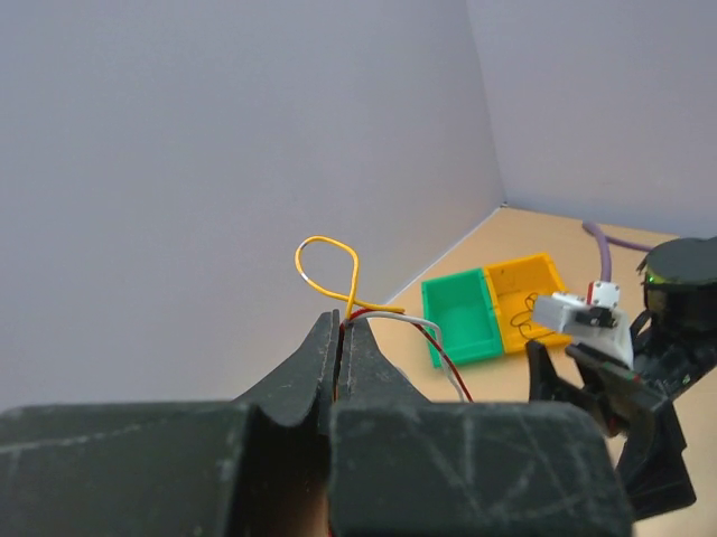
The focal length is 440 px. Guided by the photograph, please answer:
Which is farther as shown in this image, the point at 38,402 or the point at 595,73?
the point at 595,73

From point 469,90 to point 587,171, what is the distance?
31.1 cm

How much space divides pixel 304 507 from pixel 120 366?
72.3cm

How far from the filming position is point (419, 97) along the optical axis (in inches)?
35.11

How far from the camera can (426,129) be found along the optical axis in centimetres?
92.5

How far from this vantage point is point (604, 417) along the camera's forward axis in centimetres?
38.1

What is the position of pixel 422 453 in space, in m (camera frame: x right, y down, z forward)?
(0.004, 0.013, 0.032)

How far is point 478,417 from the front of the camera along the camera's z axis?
0.033 meters

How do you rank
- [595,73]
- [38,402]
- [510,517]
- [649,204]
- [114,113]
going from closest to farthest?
[510,517]
[114,113]
[38,402]
[595,73]
[649,204]

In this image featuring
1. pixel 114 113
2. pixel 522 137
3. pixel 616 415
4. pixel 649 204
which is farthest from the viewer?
pixel 522 137

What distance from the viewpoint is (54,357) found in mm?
619

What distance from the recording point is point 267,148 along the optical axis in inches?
28.66

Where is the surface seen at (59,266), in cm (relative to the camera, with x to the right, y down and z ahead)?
(-41.4, -1.1, 59.5)

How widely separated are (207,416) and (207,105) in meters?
0.708

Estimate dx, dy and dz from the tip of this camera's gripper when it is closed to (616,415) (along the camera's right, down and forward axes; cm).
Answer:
(22.8, 10.7, 22.9)

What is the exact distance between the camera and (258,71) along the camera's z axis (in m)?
0.684

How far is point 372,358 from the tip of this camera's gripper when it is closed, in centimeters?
4.9

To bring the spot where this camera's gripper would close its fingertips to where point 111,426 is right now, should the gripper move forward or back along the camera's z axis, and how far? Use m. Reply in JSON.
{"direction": "back", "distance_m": 0.116}

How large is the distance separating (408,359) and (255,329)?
0.287 meters

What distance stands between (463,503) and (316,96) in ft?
2.625

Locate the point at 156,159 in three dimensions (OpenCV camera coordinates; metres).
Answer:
(-0.298, -0.167, 0.631)

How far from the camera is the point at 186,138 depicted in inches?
25.50

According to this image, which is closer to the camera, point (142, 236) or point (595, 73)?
point (142, 236)

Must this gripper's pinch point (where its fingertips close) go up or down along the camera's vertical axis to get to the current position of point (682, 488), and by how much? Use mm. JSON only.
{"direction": "down", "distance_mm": 142}

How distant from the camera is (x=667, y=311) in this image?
13.70 inches

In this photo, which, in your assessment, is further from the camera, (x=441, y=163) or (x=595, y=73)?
(x=441, y=163)

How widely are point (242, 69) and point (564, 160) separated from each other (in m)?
0.691
